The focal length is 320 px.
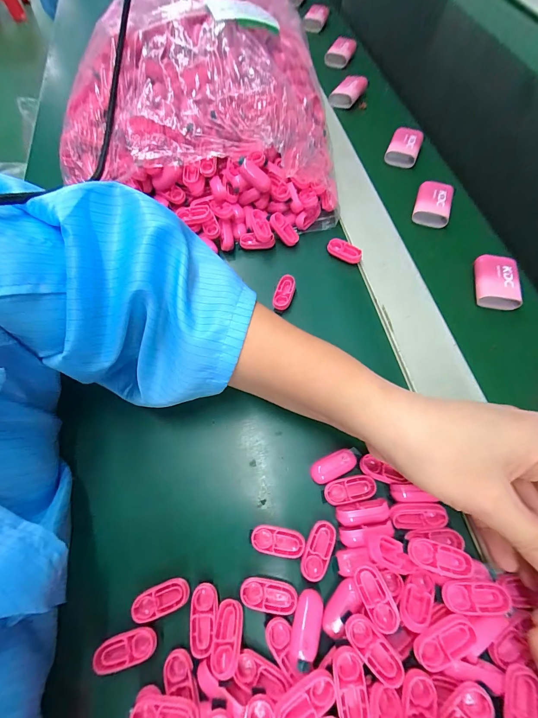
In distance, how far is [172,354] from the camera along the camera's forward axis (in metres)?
0.208

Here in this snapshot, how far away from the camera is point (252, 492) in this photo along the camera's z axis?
22.6 cm

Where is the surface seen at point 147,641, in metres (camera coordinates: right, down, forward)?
(-0.071, 0.166, 0.187)

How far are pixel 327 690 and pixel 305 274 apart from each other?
0.981 feet

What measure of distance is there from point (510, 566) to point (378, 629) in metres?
0.080

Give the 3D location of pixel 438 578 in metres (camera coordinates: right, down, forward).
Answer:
(0.101, 0.131, 0.190)

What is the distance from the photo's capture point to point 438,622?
0.568 ft

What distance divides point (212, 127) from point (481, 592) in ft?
1.289

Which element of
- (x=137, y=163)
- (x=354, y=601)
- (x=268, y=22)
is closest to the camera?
(x=354, y=601)

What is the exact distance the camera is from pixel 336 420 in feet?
0.605

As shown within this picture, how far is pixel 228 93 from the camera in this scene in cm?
27.4

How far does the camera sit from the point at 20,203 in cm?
17.7

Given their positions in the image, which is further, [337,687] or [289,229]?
[289,229]

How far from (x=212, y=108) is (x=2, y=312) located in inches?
10.17

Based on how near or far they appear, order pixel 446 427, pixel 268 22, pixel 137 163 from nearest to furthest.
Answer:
1. pixel 446 427
2. pixel 137 163
3. pixel 268 22

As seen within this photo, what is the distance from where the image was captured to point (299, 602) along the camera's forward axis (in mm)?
190

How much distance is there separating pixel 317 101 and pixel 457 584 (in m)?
0.444

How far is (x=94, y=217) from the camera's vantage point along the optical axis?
184 millimetres

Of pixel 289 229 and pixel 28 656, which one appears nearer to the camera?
pixel 28 656

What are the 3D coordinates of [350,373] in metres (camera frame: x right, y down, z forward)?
(0.046, 0.008, 0.180)

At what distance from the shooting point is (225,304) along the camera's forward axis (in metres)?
0.206
